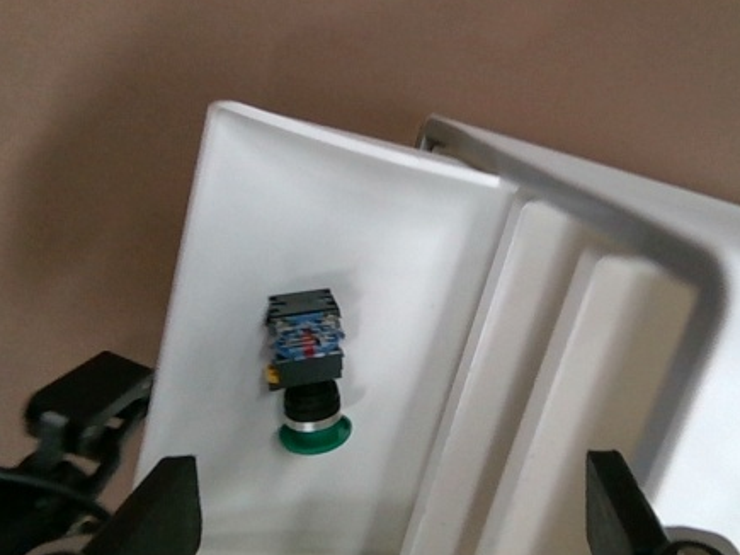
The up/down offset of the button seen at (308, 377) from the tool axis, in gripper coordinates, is 3.4 centimetres down.
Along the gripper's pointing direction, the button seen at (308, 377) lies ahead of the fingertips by 15.6 centimetres.
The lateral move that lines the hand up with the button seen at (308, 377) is 5.0 centimetres to the left.
